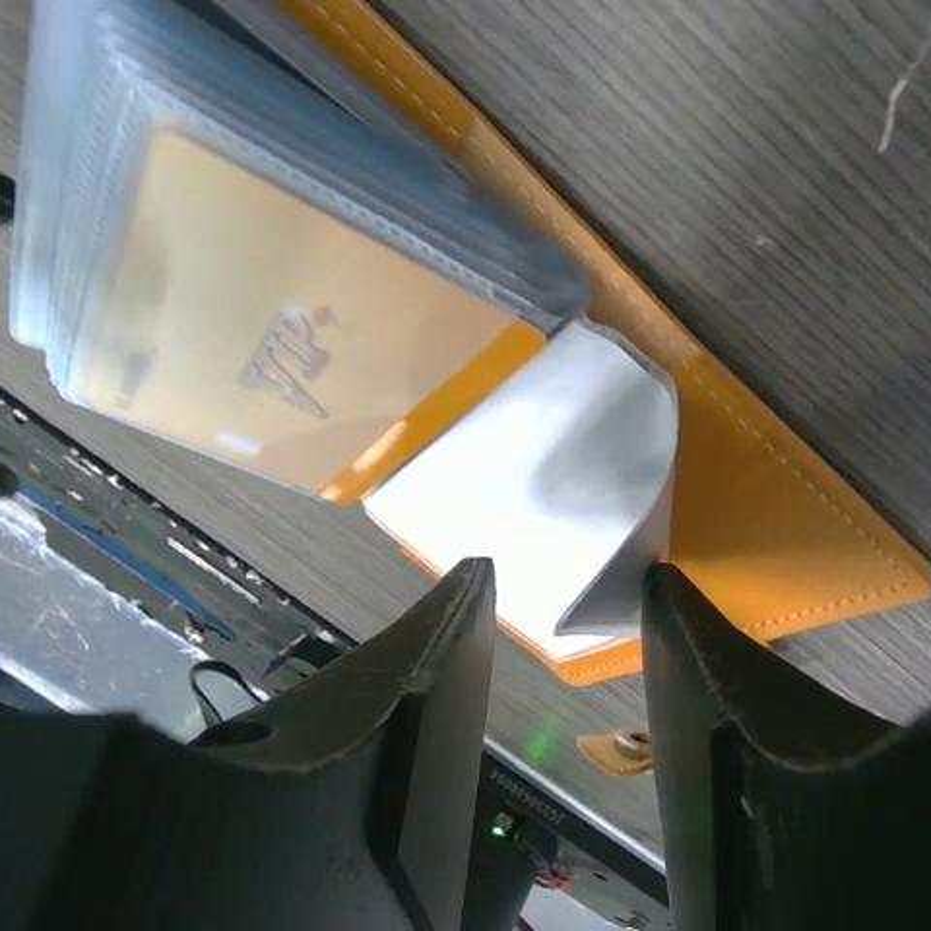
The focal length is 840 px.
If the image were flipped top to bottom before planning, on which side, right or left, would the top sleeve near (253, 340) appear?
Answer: left
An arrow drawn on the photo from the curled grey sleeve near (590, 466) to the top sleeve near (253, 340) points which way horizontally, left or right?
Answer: left
